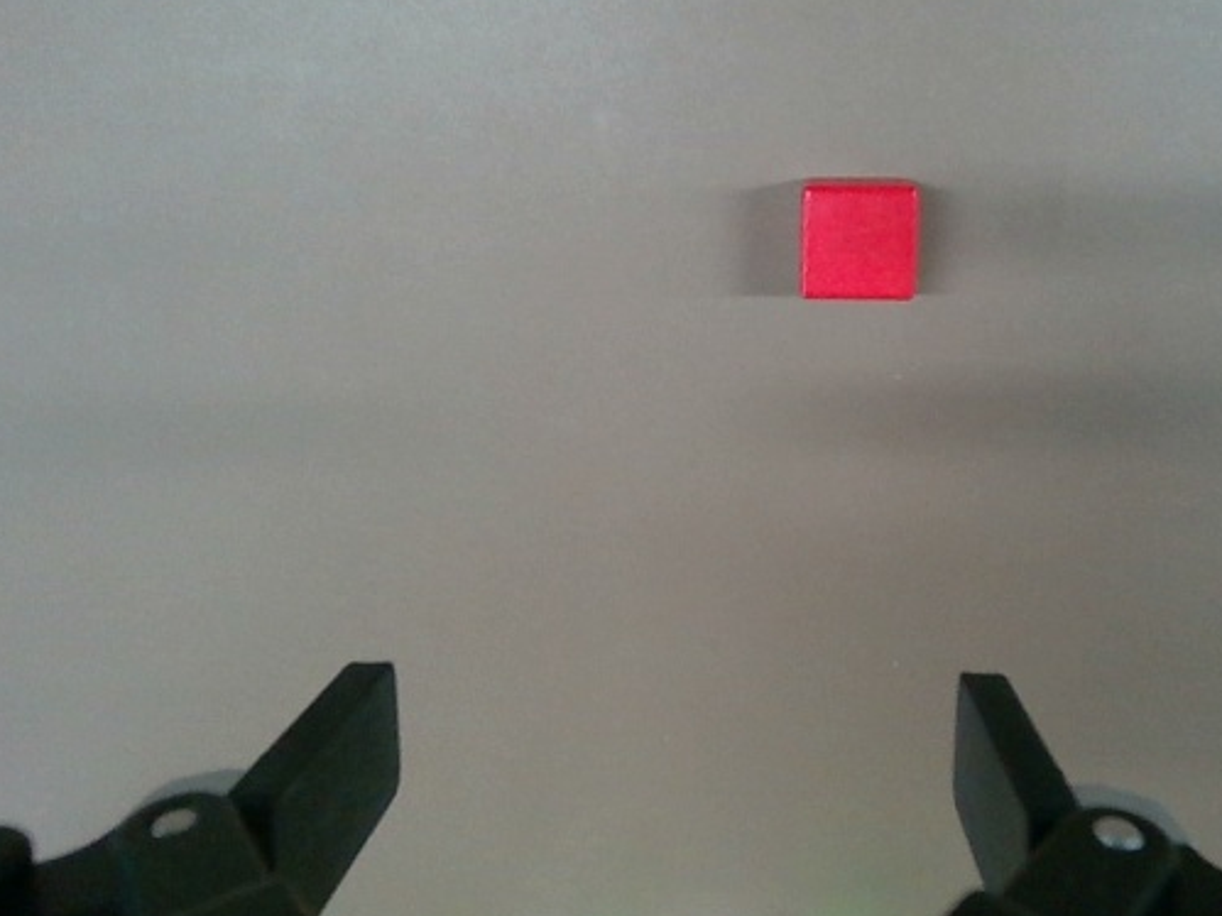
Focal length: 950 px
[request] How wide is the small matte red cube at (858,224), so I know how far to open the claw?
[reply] about 5.0 cm
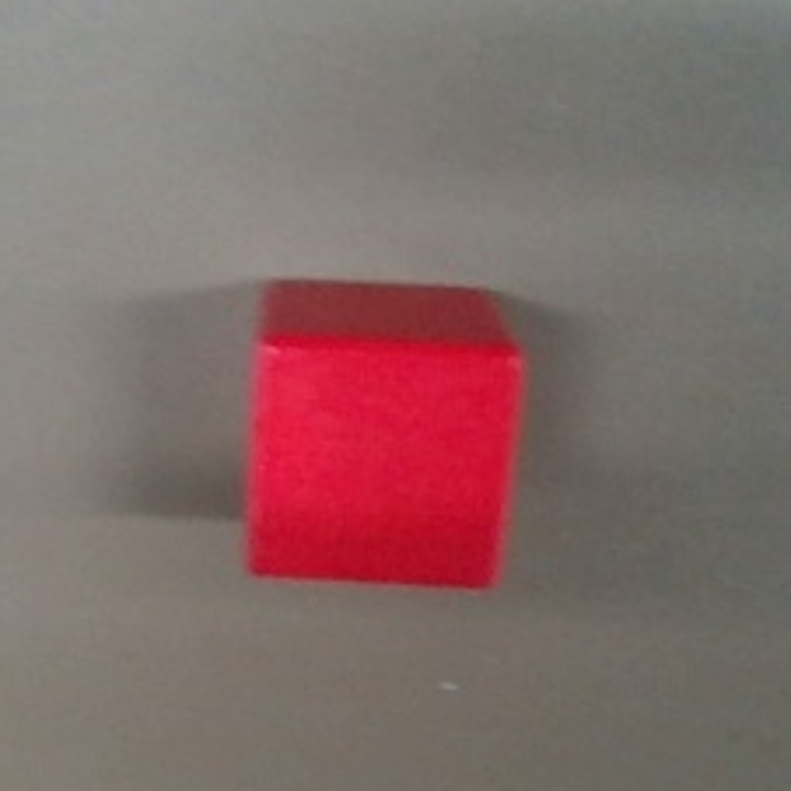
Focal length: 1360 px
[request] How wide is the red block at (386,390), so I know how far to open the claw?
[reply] about 5.0 cm
